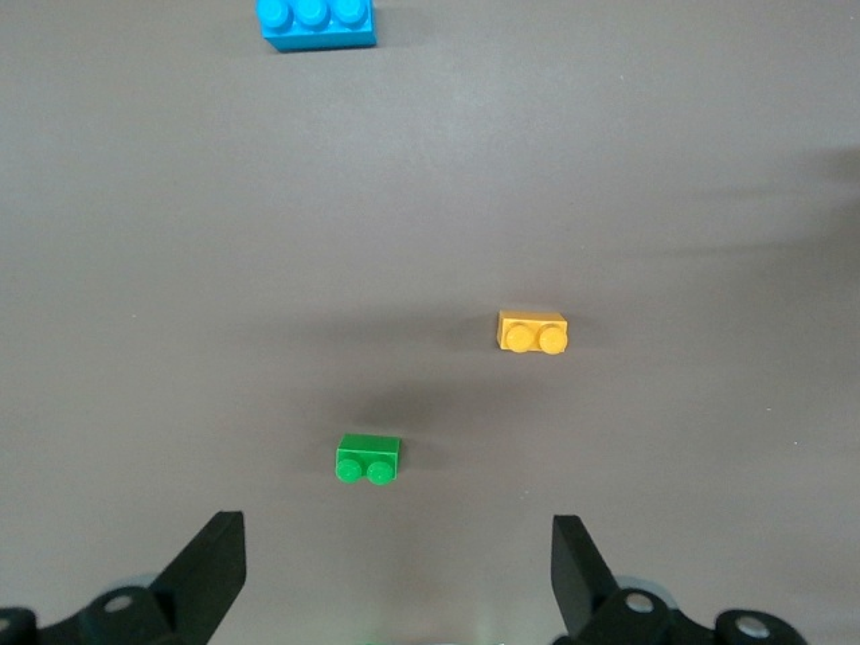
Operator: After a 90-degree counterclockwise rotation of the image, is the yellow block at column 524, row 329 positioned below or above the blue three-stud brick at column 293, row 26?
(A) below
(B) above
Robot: B
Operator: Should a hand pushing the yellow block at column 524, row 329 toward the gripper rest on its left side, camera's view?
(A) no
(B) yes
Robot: A
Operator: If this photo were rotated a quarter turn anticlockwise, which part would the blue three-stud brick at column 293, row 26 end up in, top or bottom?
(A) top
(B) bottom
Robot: B
